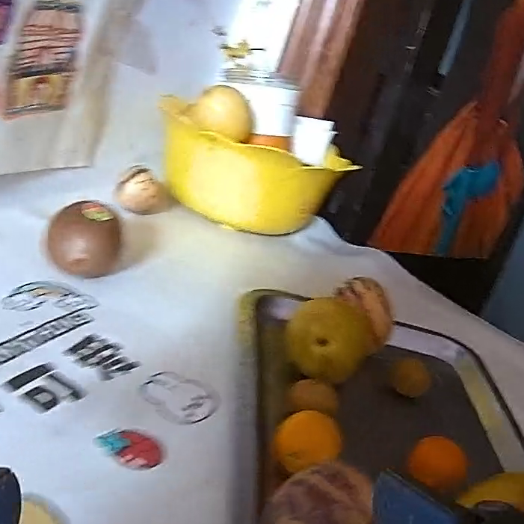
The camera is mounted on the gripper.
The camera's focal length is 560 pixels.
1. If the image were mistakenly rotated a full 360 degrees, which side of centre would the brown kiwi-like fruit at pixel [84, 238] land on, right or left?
left
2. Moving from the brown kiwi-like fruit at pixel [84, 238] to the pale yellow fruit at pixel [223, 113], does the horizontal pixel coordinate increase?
yes
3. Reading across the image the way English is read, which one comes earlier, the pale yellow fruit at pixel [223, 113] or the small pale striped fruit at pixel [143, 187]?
the small pale striped fruit
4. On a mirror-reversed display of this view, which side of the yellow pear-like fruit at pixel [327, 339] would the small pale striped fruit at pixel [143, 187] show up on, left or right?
right
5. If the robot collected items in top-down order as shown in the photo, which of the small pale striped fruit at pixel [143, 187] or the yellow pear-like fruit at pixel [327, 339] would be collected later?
the yellow pear-like fruit
